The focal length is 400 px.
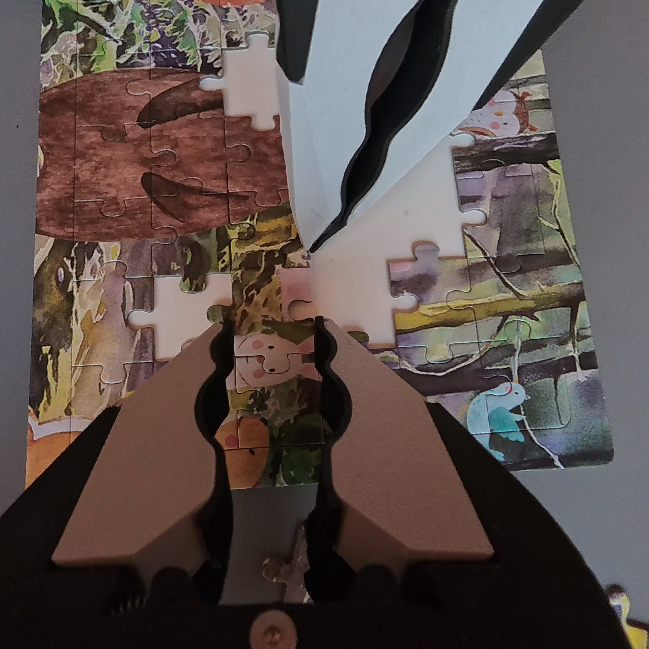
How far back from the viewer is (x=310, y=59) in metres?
0.099

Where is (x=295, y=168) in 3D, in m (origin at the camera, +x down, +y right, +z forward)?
(-0.046, -0.010, 0.126)

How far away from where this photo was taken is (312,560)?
13.6 centimetres

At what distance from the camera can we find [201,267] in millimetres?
157

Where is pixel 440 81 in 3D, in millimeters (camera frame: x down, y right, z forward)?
(-64, 29, 117)

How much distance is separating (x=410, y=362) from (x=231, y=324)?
0.229 ft

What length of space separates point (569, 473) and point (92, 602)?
0.161 m

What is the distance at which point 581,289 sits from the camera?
0.173 m

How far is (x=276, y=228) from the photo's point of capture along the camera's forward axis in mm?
164

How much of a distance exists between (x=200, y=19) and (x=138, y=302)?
0.130 m

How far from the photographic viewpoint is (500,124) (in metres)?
0.186

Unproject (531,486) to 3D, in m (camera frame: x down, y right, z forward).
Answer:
(0.061, 0.075, 0.152)

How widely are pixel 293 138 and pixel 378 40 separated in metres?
0.030

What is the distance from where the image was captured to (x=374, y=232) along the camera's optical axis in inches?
6.69

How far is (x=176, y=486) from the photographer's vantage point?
0.227 ft

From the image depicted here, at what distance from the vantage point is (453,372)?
15.9cm
